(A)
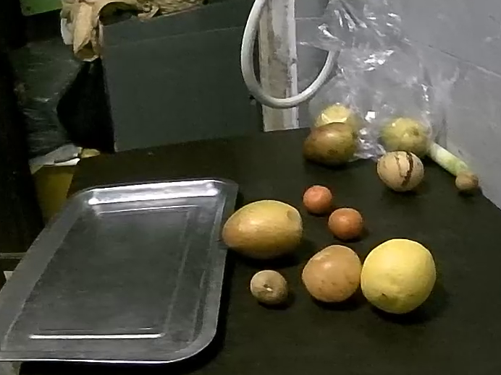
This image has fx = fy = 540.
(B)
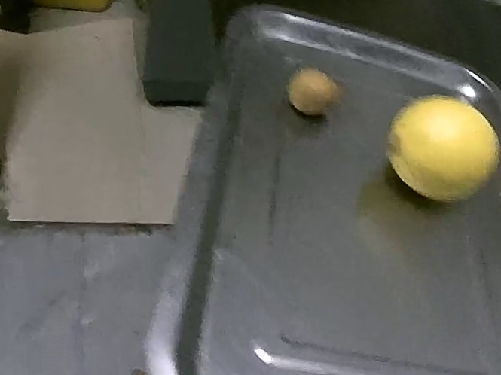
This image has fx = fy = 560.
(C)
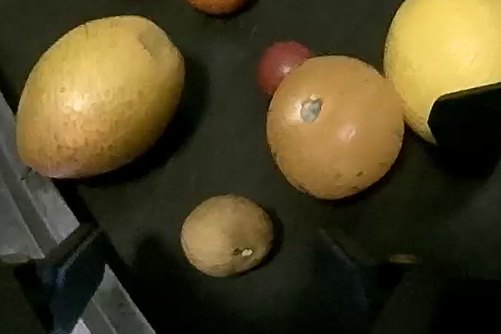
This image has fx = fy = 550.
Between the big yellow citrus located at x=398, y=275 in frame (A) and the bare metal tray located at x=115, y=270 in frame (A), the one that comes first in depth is the big yellow citrus.
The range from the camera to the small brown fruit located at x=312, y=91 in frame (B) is 31.3 cm.
